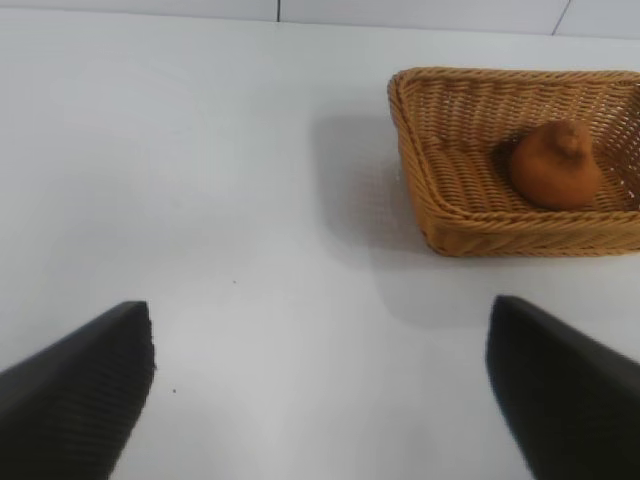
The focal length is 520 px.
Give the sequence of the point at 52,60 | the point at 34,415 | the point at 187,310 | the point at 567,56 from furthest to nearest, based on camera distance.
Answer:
the point at 567,56
the point at 52,60
the point at 187,310
the point at 34,415

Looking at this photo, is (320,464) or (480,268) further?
(480,268)

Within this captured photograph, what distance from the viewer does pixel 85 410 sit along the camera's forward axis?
9.2 centimetres

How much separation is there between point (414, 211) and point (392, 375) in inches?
5.63

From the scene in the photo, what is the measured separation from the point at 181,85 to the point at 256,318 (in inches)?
11.71

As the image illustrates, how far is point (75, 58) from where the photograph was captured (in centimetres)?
57.4

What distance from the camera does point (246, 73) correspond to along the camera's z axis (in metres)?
0.59

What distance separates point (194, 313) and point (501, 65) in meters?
0.50

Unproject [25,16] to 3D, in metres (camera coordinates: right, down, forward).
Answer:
(-0.352, -0.246, 0.609)

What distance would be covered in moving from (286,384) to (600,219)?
10.49 inches

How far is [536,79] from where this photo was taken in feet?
1.66

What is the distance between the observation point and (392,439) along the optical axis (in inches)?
14.22

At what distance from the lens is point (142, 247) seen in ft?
1.42

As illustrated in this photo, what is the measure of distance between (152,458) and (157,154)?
10.99 inches

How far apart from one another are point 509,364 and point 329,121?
1.551 feet

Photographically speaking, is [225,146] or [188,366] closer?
[188,366]

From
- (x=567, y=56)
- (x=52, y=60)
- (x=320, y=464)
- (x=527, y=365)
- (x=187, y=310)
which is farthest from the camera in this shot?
(x=567, y=56)

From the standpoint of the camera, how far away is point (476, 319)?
429 millimetres

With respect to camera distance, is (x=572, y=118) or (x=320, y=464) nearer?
(x=320, y=464)

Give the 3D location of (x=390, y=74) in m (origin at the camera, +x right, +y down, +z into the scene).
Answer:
(0.078, -0.184, 0.628)

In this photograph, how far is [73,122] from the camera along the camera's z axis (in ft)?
1.68

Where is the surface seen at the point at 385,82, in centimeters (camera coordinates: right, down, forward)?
(7.0, -17.2, 61.7)

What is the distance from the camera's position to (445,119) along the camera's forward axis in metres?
0.53
